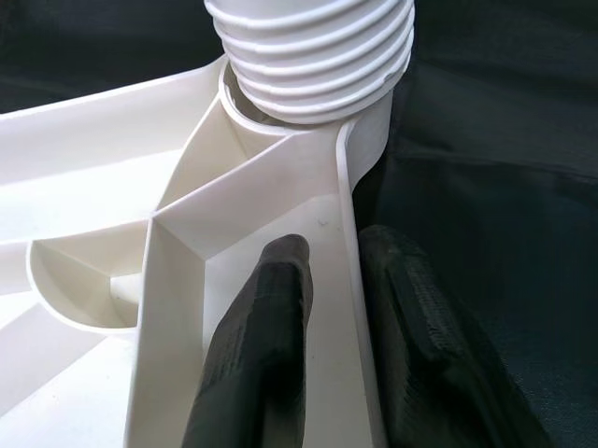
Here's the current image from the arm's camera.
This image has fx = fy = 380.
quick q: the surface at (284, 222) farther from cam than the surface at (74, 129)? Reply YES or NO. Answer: NO
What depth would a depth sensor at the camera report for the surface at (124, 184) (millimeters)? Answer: about 167 millimetres
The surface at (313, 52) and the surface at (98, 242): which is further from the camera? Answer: the surface at (98, 242)
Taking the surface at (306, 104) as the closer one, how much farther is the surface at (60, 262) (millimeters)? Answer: about 40 millimetres
